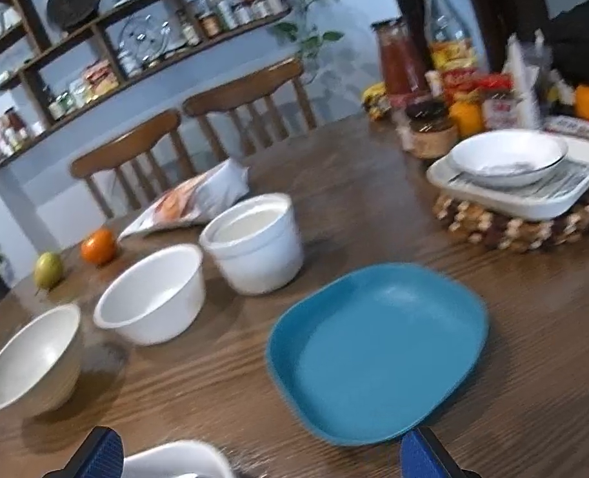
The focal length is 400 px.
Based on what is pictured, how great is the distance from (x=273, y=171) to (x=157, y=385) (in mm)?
427

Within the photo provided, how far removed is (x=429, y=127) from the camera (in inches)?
17.06

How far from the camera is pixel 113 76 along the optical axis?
1225 millimetres

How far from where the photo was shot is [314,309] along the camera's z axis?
27.4cm

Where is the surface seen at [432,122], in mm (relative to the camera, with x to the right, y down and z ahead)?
(159, -141, 430)

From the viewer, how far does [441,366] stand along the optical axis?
0.212 m

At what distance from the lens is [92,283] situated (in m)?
0.526

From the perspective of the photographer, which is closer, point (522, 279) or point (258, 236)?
point (522, 279)

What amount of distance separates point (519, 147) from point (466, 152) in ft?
0.182

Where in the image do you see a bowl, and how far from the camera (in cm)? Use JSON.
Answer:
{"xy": [512, 161], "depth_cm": 33.4}

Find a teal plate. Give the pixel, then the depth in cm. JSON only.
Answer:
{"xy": [379, 351], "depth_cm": 24.1}

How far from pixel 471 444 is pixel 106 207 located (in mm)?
1375

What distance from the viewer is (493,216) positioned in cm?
28.5

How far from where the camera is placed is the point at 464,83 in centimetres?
48.0

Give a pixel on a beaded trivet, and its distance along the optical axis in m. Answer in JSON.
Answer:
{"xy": [517, 222], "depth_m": 0.270}

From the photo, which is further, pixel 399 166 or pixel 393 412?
pixel 399 166

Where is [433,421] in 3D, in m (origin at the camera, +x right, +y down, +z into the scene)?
(0.077, 0.094, 0.188)

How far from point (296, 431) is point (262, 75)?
1255mm

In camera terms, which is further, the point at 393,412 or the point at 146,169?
the point at 146,169

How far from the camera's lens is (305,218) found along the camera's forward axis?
450mm
